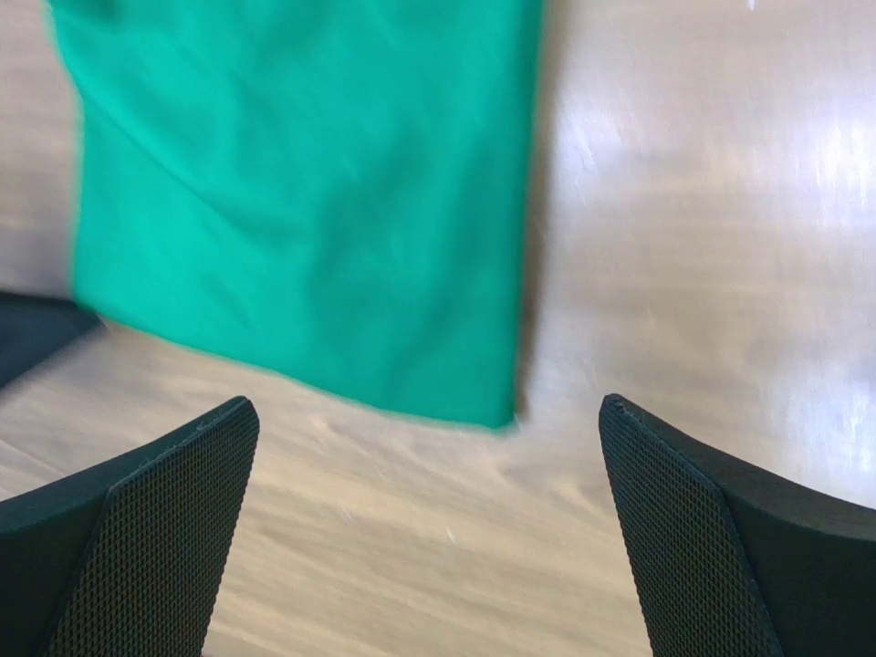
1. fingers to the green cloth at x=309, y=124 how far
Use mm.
139 mm
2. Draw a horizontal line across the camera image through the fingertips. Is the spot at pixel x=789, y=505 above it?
no
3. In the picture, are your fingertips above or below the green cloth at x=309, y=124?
below
